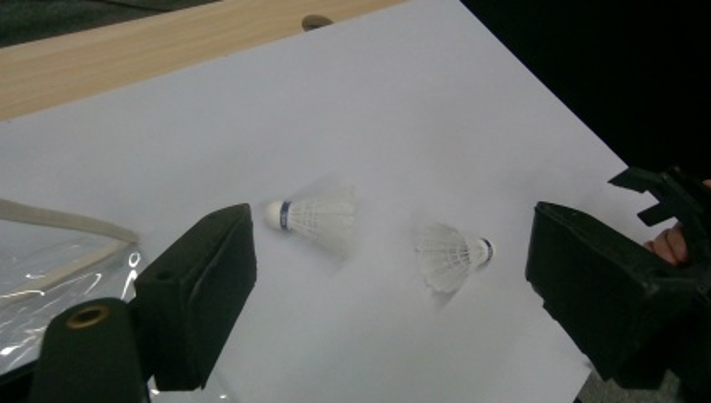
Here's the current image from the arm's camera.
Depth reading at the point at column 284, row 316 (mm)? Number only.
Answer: 304
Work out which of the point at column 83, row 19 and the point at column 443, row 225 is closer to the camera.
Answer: point at column 443, row 225
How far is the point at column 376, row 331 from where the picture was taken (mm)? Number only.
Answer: 321
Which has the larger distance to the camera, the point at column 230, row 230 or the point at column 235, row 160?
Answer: point at column 235, row 160
